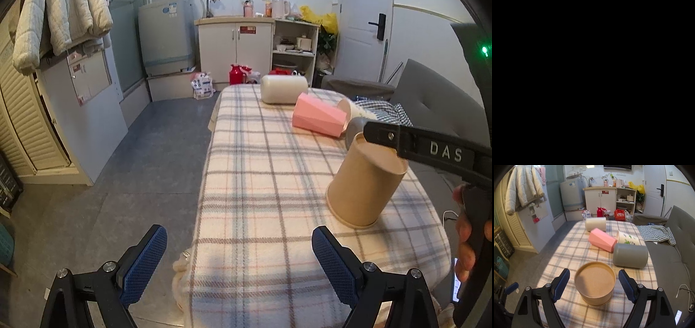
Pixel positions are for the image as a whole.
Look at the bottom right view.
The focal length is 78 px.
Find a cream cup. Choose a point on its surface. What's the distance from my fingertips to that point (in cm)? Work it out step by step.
Where the fingertips would meet: at (595, 270), depth ≈ 12.9 cm
Cream cup: at (596, 224), depth ≈ 34.9 cm
Ahead = object depth - fingertip depth = 34.9 - 12.9 = 22.0 cm
Right of the fingertips ≈ 0.5 cm
Down from the fingertips ≈ -15.3 cm
Distance = √(ahead² + right² + down²) = √(22.0² + 0.5² + (-15.3)²) = 26.8 cm
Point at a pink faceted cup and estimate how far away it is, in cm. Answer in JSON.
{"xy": [602, 241], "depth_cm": 26.5}
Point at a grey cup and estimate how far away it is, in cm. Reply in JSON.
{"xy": [630, 255], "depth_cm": 19.2}
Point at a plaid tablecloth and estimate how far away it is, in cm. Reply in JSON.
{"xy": [572, 250], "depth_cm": 30.3}
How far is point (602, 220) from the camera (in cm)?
34.4
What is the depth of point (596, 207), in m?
1.638
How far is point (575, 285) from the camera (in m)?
0.115
